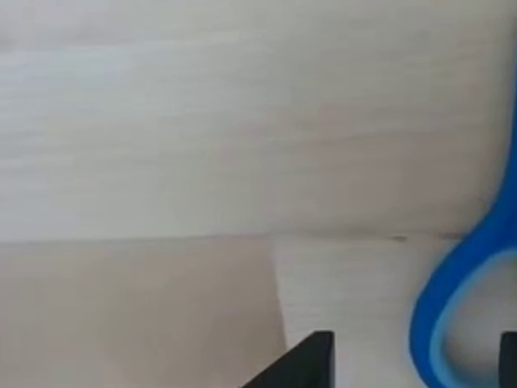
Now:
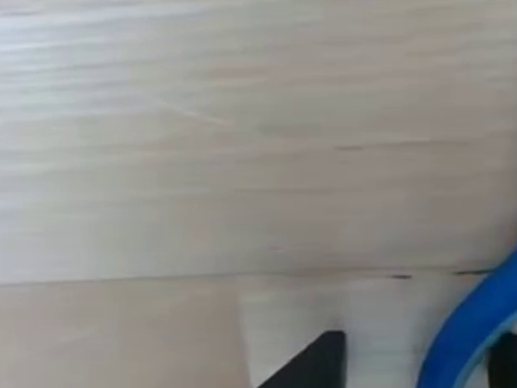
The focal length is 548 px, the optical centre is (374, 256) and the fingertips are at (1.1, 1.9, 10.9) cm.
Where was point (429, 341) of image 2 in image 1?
[418, 293]
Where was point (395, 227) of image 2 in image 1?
[391, 198]
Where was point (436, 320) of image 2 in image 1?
[423, 275]
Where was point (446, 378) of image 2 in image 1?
[431, 324]
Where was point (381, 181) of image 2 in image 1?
[379, 162]
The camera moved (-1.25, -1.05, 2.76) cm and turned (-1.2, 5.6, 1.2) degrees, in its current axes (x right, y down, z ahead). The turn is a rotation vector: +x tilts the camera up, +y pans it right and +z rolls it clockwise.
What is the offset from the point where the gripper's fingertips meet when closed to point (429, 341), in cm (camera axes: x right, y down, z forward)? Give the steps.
Match in image 1: (418, 293)
Lens distortion: small
Without the rotation = (418, 293) rotated by (1.2, -5.6, -1.2) degrees = (365, 281)
Parallax in x = 365 - 429 = -64 px
Pixels from centre = 365 - 374 = -9 px
Depth = (focal length * move right - pixels from centre * move ahead) / parallax = (548 * (-1.25) - (-9) * 2.76) / (-64) = (-685 - (-24.84)) / (-64) = -660.16 / (-64) = 10.3 cm
Right of the camera = (x - centre x) * depth / focal length = (429 - 374) * 10.3 / 548 = 1.0 cm
Down from the camera = (y - centre y) * depth / focal length = (341 - 256) * 10.3 / 548 = 1.6 cm
Offset = (right, down, depth) - fingertips = (1.0, 1.6, 10.3) - (1.1, 1.9, 10.9) = (-0.1, -0.3, -0.6) cm
Is that point where the fingertips would close? yes
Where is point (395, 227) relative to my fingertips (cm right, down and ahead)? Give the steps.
Match in image 1: (391, 198)
Lens distortion: small
Without the rotation = (391, 198) rotated by (1.2, -5.6, -1.2) degrees = (336, 186)
Parallax in x = 336 - 395 = -59 px
Pixels from centre = 336 - 374 = -38 px
Depth = (focal length * move right - pixels from centre * move ahead) / parallax = (548 * (-1.25) - (-38) * 2.76) / (-59) = (-685 - (-104.88)) / (-59) = -580.12 / (-59) = 9.8 cm
Right of the camera = (x - centre x) * depth / focal length = (395 - 374) * 9.8 / 548 = 0.4 cm
Down from the camera = (y - centre y) * depth / focal length = (227 - 256) * 9.8 / 548 = -0.5 cm
Offset = (right, down, depth) - fingertips = (0.4, -0.5, 9.8) - (1.1, 1.9, 10.9) = (-0.7, -2.4, -1.1) cm
Is that point where the fingertips would close? no
